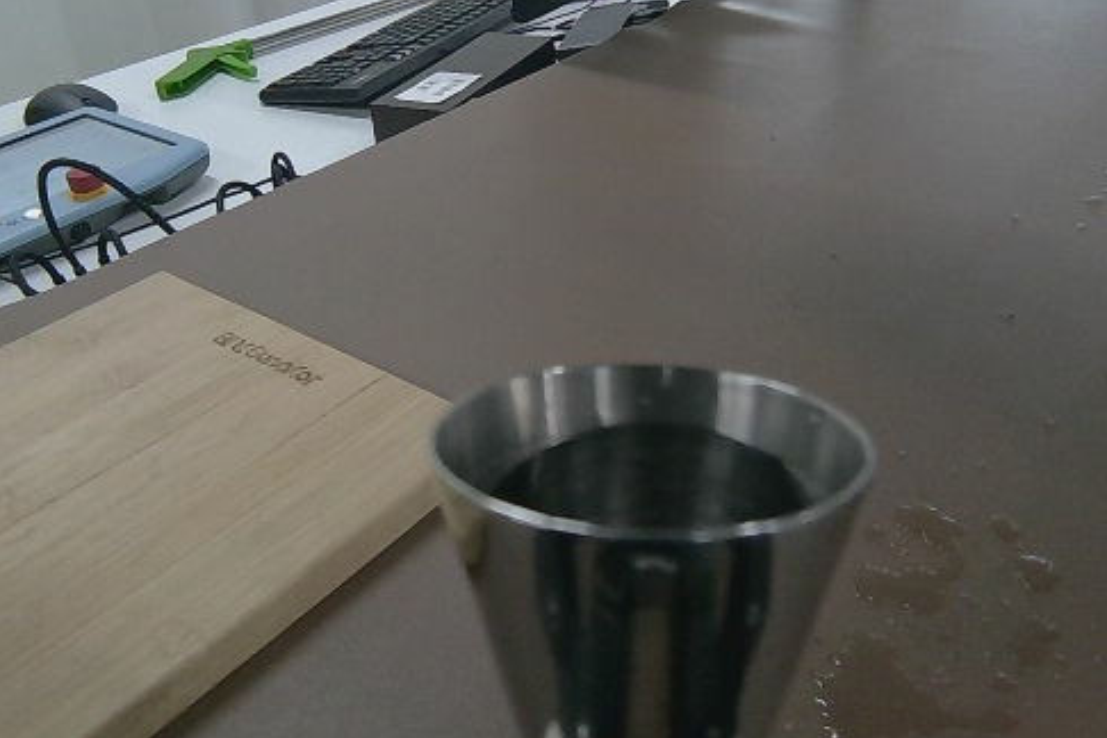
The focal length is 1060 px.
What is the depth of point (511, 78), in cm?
102.1
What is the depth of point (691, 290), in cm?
54.5
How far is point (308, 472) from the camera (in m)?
0.405
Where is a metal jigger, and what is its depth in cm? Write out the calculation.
Pixel: (648, 641)
Edges: (468, 572), (830, 572)
Size in the image = 830 - 468 = 362 px
Actual size ≈ 3.8 cm
Depth = focal length * actual size / size in the image = 1060 * 3.8 / 362 = 11.1 cm
